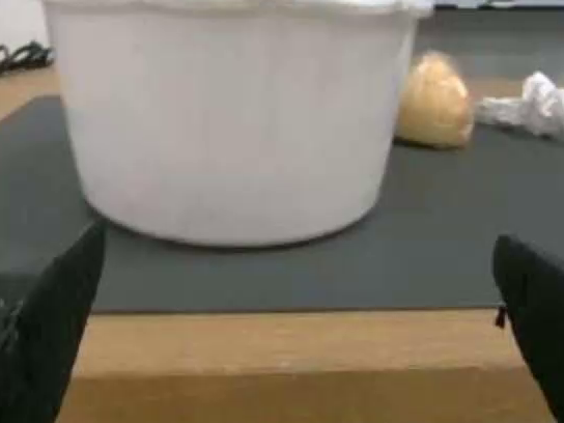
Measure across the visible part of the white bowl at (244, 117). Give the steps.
Real span ~ 17.5 cm
Edges: (65, 107), (393, 126)
Span in pixels = sqrt((393 - 65)**2 + (126 - 107)**2) = 329 px
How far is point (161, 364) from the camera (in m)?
0.19
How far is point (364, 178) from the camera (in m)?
0.28
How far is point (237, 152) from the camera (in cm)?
23.6
